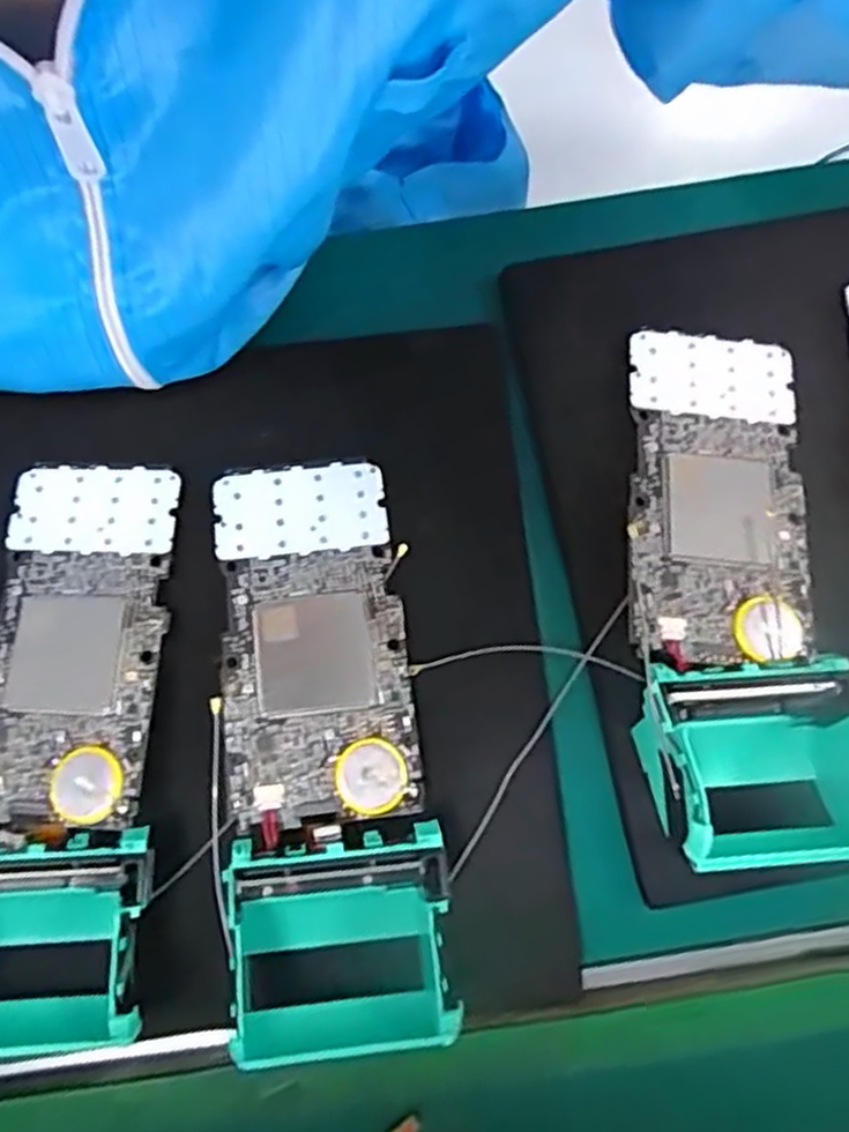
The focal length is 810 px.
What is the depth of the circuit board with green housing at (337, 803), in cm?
27.9
